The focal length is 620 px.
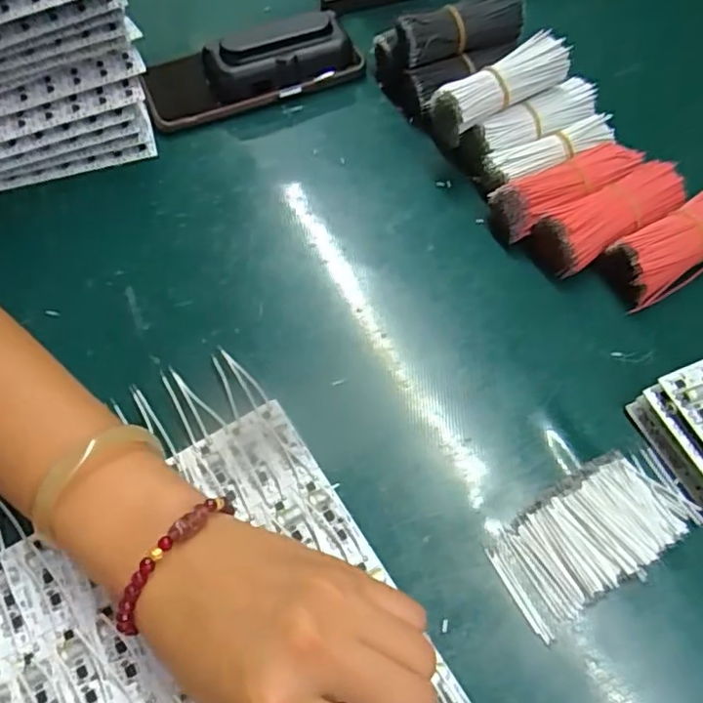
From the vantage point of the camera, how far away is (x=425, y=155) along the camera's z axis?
436mm

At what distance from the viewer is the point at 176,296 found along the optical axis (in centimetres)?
38.1

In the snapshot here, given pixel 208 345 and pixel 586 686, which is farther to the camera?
pixel 208 345

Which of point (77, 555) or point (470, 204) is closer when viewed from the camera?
point (77, 555)

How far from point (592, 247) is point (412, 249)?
0.106m

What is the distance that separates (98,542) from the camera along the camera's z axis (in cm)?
25.1

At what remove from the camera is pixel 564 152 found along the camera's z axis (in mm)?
396

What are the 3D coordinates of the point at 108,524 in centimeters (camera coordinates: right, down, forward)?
(-9.8, 7.0, 25.2)

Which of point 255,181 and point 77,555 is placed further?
point 255,181

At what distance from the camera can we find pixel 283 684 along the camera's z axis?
201mm

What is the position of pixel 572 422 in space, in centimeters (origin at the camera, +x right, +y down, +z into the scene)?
(11.7, 3.7, 32.9)

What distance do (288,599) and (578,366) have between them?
0.210m

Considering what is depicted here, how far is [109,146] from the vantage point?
436 mm

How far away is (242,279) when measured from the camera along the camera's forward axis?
389 mm

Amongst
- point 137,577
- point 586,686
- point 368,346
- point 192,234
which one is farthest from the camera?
point 192,234

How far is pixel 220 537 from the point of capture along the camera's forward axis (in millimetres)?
255

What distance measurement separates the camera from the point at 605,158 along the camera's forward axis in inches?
15.06

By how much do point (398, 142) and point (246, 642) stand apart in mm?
351

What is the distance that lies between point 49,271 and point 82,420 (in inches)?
6.26

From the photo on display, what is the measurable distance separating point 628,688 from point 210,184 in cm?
37.6

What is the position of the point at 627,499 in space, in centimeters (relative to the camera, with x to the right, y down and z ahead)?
(13.1, 7.1, 29.7)

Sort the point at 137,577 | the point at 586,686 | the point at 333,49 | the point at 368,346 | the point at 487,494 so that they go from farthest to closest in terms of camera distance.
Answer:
1. the point at 333,49
2. the point at 368,346
3. the point at 487,494
4. the point at 586,686
5. the point at 137,577

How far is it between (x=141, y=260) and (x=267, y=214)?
0.086m
